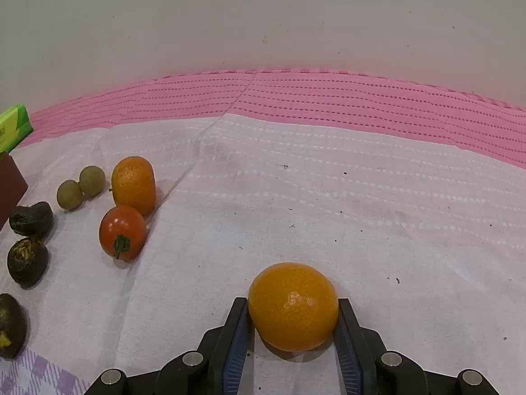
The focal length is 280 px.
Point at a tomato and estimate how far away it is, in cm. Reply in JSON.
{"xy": [122, 233], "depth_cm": 13.0}
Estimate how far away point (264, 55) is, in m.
0.326
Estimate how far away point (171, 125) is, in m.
0.245
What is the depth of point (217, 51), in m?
0.324
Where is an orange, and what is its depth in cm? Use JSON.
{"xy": [292, 300], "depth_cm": 10.2}
